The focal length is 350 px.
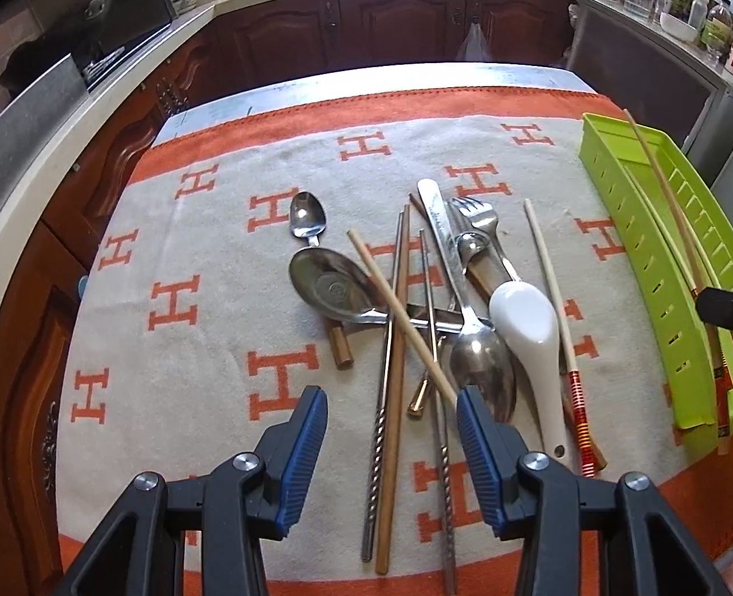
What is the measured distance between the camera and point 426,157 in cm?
29.8

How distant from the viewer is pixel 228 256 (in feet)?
0.85

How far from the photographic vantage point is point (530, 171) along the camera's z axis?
0.919ft

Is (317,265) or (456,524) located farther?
(317,265)

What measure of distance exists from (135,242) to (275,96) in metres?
0.27

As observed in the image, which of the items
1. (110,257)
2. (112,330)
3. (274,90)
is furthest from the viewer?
(274,90)

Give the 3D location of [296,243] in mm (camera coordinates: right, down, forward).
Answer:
(-53, -41, 258)

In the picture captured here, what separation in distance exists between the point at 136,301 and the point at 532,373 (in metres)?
0.29

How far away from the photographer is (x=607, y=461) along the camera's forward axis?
152 millimetres

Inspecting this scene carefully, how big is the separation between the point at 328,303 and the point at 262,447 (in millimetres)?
127

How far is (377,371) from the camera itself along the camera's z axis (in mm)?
200

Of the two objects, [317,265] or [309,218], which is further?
[309,218]

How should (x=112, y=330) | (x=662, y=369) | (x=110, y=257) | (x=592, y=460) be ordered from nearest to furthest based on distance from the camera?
(x=592, y=460) → (x=662, y=369) → (x=112, y=330) → (x=110, y=257)

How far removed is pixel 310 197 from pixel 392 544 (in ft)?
0.80

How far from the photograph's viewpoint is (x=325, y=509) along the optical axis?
0.16 meters

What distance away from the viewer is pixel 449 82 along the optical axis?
392 millimetres

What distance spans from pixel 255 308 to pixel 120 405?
5.07 inches

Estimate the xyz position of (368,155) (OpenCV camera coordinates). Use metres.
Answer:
(0.000, -0.131, 0.307)

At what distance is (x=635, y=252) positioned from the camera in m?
0.21

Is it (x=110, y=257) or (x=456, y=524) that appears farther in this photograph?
(x=110, y=257)

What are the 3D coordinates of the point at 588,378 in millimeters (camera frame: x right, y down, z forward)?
(135, 50, 181)

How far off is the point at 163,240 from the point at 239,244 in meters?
0.09

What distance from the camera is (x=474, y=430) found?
9.2 cm
